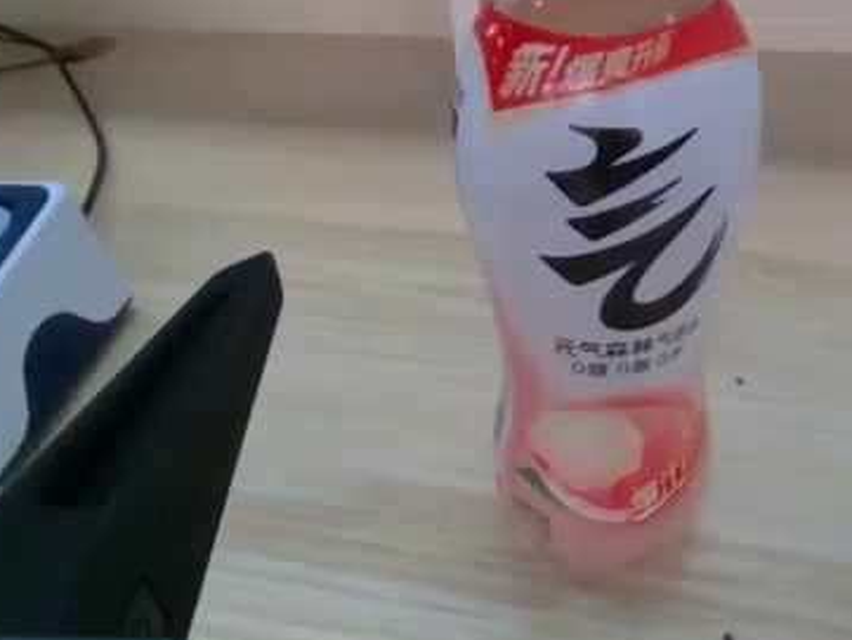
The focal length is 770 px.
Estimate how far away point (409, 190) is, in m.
0.41
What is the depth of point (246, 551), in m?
0.26
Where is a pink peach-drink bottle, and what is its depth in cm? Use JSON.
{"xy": [607, 98], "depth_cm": 13.1}
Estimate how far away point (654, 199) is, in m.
0.14
